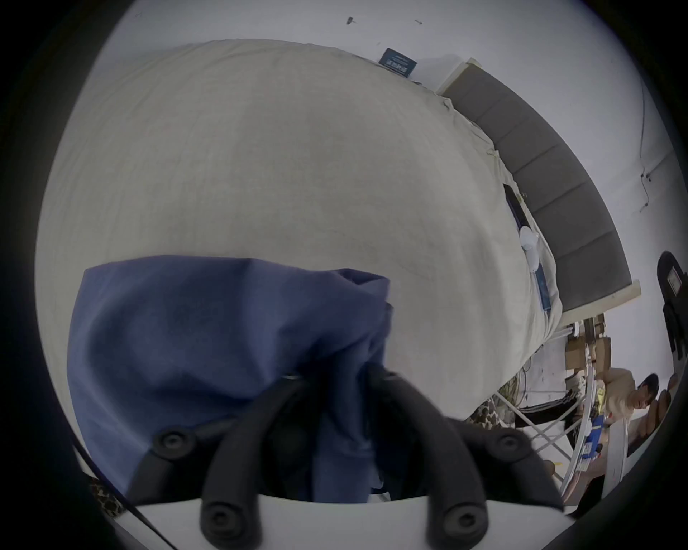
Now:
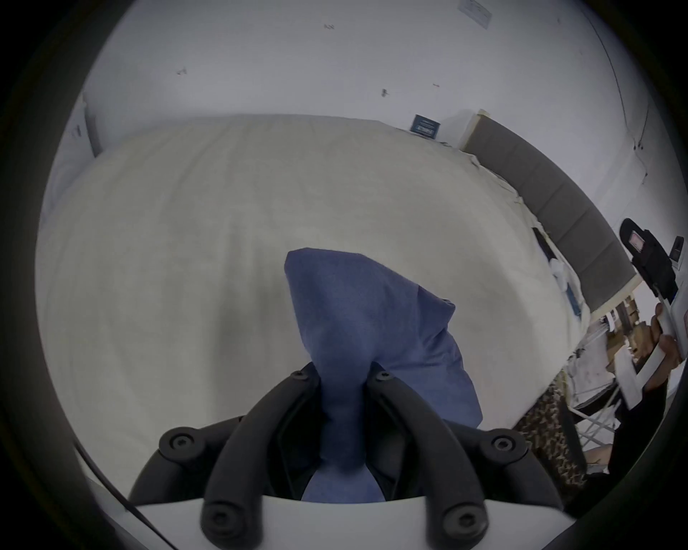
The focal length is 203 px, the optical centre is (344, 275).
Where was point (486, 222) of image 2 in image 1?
[421, 142]
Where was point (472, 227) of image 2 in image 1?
[385, 135]
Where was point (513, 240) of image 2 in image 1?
[467, 179]
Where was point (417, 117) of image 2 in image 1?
[389, 51]
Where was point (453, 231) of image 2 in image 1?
[333, 127]
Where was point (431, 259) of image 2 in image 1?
[241, 150]
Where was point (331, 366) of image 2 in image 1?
moved
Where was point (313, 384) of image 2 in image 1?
on the gripper
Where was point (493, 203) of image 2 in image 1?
[451, 137]
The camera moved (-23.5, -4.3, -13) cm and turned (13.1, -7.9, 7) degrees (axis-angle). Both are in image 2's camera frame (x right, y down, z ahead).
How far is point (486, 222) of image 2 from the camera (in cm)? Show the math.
Match in image 1: (421, 142)
Lens distortion: too large to triangulate
Depth by eye ~ 46.8 cm
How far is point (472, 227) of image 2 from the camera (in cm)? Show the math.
Match in image 1: (385, 135)
Lens distortion: too large to triangulate
Depth by eye ~ 42.8 cm
